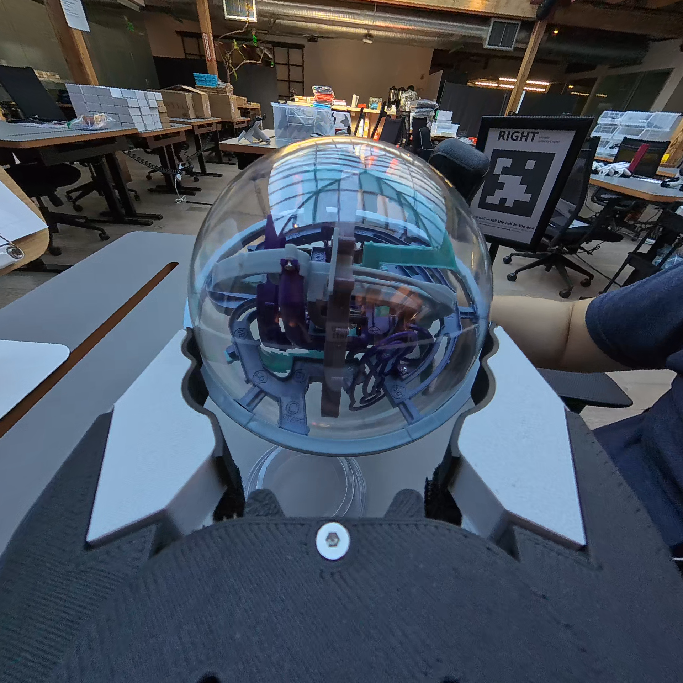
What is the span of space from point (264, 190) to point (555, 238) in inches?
101.78

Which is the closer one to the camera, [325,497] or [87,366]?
[325,497]

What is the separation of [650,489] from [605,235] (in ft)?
8.566

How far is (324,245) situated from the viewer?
0.106m

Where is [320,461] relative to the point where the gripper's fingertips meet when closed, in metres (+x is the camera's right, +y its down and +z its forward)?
(-0.021, 0.136, 0.136)

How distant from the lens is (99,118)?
2075 millimetres

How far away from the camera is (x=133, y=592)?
44mm

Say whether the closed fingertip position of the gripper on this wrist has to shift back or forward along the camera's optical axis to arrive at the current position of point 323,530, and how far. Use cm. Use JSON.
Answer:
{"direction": "back", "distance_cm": 10.1}

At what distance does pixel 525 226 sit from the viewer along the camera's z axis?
0.817 metres

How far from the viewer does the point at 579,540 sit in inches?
2.10

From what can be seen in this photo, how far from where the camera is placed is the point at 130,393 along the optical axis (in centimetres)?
8.7

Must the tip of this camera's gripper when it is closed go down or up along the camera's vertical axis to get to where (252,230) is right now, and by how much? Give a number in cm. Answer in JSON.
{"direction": "up", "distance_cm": 2.8}

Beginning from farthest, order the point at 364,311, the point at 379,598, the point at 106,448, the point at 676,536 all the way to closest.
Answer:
1. the point at 676,536
2. the point at 364,311
3. the point at 106,448
4. the point at 379,598

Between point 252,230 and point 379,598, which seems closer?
point 379,598

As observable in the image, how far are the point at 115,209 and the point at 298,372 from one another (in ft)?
11.516

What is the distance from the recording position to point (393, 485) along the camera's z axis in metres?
0.278

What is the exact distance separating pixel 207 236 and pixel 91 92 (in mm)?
3466

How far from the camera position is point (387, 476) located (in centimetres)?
28.4

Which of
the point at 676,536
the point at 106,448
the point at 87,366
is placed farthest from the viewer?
the point at 87,366

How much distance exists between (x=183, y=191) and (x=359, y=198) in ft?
14.807

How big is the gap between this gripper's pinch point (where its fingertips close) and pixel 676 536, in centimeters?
34.8

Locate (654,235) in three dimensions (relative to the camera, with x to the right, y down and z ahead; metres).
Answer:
(2.255, -0.765, 2.065)

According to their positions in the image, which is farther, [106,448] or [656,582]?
[106,448]

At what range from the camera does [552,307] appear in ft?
1.290

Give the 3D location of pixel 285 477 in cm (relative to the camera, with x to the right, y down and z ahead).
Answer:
(-5.4, 13.0, 27.5)

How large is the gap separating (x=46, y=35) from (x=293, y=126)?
548.8cm

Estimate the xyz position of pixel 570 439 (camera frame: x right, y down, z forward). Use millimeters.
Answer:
(57, 25, 72)
